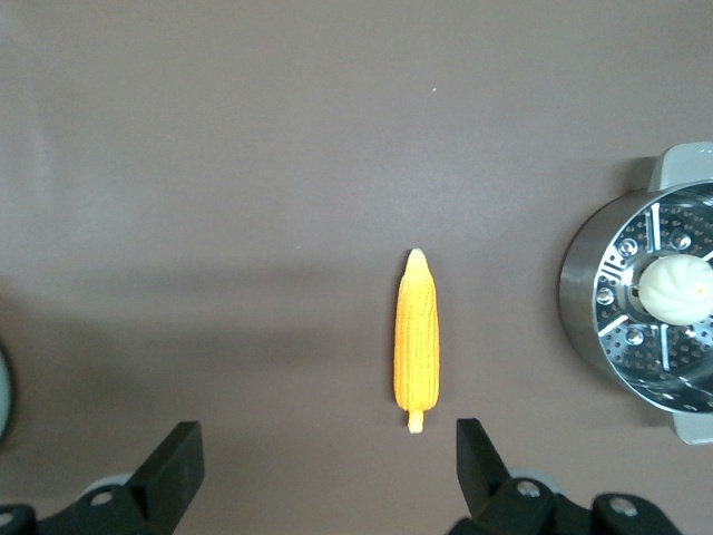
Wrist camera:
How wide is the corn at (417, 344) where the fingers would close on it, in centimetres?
The corn at (417, 344): about 4.8 centimetres.
